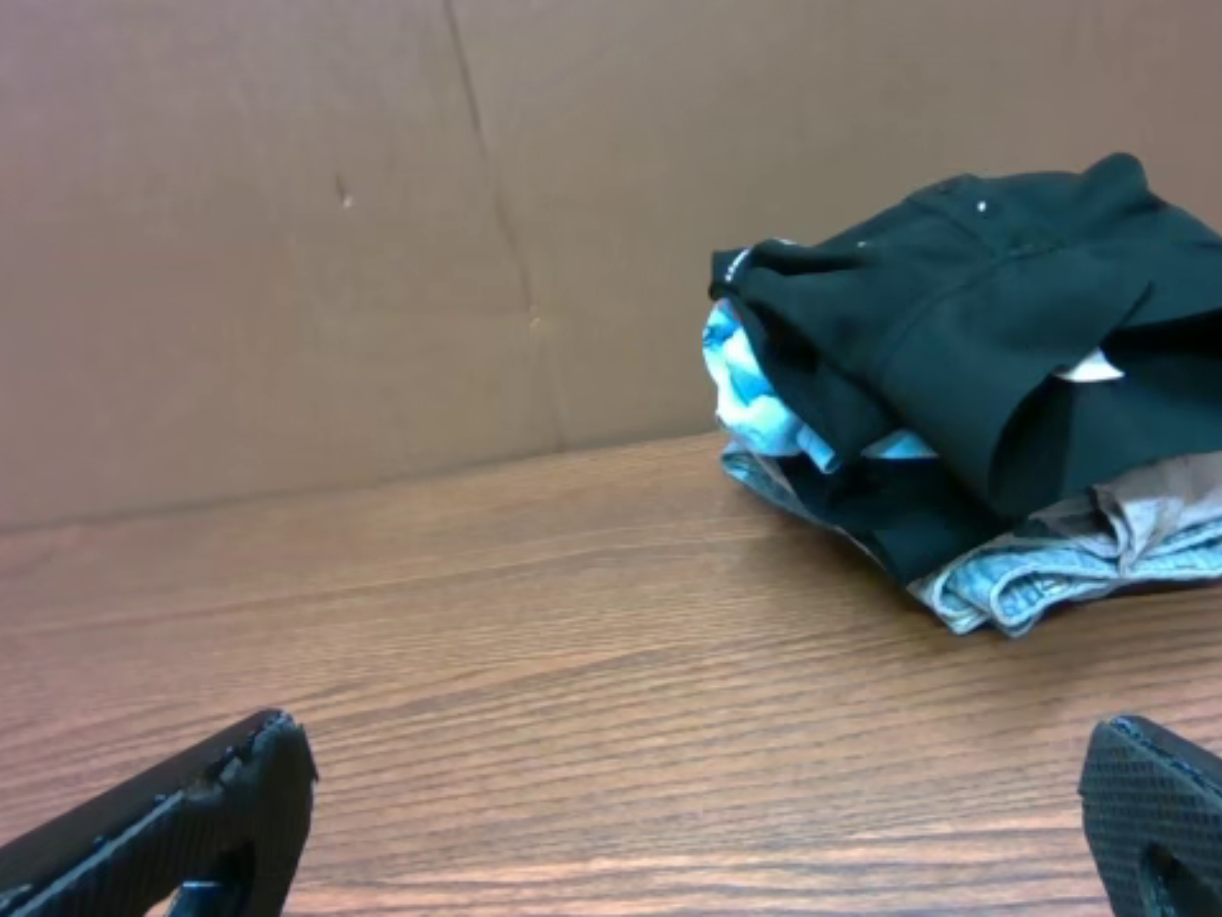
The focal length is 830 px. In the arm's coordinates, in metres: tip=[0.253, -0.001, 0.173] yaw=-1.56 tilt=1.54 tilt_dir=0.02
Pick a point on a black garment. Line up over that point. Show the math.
Black garment: pixel (1037, 322)
Where the gripper would land: below the picture
Error right in the picture ≈ 0.128 m
Error up in the picture ≈ 0.249 m
Picture right, in the arm's axes = (cos(yaw), sin(yaw)) = (cos(-1.56), sin(-1.56)) = (0.011, -1.000)
Picture up, in the arm's axes = (-sin(yaw), cos(yaw)) = (1.000, 0.011)
Move = error right * picture right + error up * picture up = 0.128 * (0.011, -1.000) + 0.249 * (1.000, 0.011) = (0.250, -0.125) m
Goal = tip + move = (0.253, -0.001) + (0.250, -0.125) = (0.503, -0.126) m
Length of the move = sqrt(0.250^2 + (-0.125)^2) = 0.280 m
Lined up already (within 0.02 m)? 0.280 >= 0.02, so no
